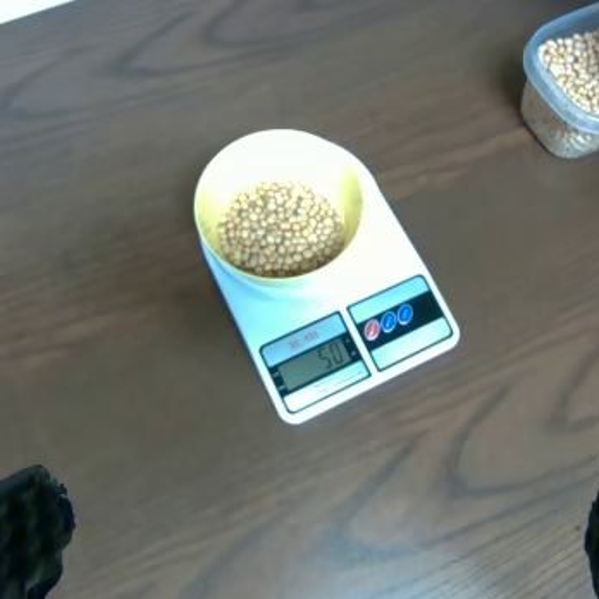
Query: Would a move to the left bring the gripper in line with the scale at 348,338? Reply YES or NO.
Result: NO
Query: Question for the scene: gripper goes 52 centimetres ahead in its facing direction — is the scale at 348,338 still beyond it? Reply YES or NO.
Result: NO
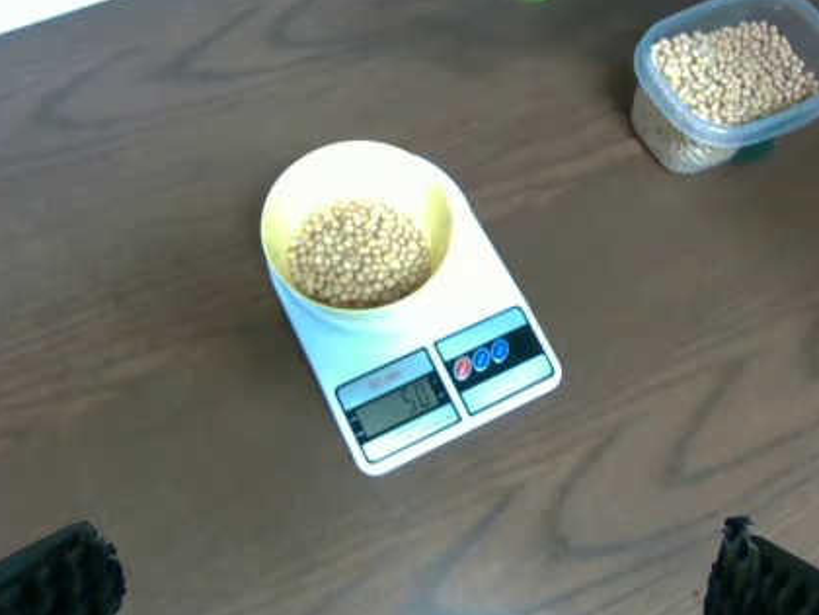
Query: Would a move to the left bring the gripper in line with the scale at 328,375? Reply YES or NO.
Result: YES
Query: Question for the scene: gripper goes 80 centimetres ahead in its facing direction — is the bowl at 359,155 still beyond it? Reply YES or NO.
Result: NO
